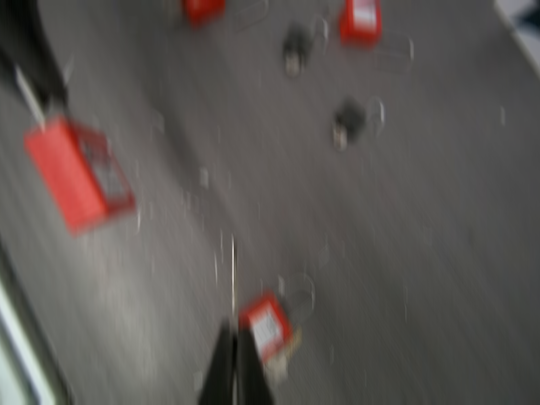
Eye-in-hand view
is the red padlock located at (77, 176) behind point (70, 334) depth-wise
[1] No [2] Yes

1

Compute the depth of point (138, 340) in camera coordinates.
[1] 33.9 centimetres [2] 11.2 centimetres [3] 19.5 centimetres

3

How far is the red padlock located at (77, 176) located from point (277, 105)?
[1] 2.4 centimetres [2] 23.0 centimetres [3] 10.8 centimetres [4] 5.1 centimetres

2

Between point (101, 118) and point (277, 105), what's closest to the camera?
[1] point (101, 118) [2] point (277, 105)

1

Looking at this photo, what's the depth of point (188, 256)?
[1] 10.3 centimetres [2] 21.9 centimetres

2

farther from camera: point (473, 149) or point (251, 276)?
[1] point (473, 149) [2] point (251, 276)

1

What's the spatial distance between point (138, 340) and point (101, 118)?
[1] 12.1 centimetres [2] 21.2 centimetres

2

